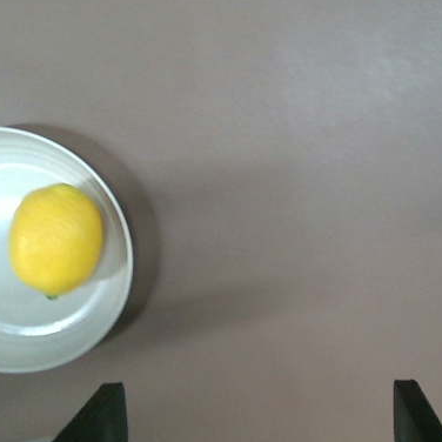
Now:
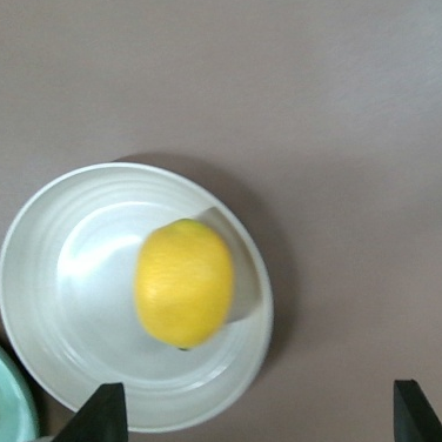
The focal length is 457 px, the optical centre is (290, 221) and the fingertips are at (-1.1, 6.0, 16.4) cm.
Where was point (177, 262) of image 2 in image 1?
[49, 217]
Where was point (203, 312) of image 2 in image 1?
[70, 263]
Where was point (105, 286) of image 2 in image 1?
out of view
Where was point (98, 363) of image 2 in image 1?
out of view
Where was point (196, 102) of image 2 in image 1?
[87, 86]
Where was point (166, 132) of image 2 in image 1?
[56, 108]
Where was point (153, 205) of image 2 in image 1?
[37, 169]
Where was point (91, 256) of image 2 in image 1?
out of view
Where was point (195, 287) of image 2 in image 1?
[64, 240]
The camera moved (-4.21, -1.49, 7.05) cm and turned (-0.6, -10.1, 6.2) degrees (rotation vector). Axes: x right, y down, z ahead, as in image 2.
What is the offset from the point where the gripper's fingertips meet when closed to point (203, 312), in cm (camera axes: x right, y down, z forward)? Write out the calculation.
Match in image 1: (70, 263)
Lens distortion: small
Without the rotation = (70, 263) rotated by (0.6, 10.1, -6.2) degrees = (167, 273)
Disparity in y = 273 - 312 = -39 px
Pixels from centre = 273 - 221 = 52 px
Depth = (focal length × move down - pixels from centre × move ahead) / disparity = (457 × (-1.49) - 52 × 7.05) / (-39) = (-680.93 - 366.6) / (-39) = -1047.53 / (-39) = 26.9 cm
Right of the camera = (x - centre x) × depth / focal length = (203 - 290) × 26.9 / 457 = -5.1 cm
Down from the camera = (y - centre y) × depth / focal length = (312 - 221) × 26.9 / 457 = 5.4 cm
Offset = (right, down, depth) - fingertips = (-5.1, 5.4, 26.9) - (-1.1, 6.0, 16.4) = (-4.0, -0.6, 10.5) cm
Would closing now pinch that exact spot? no
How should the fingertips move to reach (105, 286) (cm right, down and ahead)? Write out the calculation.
Match in image 1: out of view, so can't triangulate
Depth ≈ 33.5 cm
Right of the camera = (x - centre x) × depth / focal length = (105 - 290) × 33.5 / 457 = -13.6 cm
Down from the camera = (y - centre y) × depth / focal length = (286 - 221) × 33.5 / 457 = 4.8 cm
Offset = (right, down, depth) - fingertips = (-13.6, 4.8, 33.5) - (-1.1, 6.0, 16.4) = (-12.5, -1.2, 17.1) cm
Would closing now pinch that exact spot? no
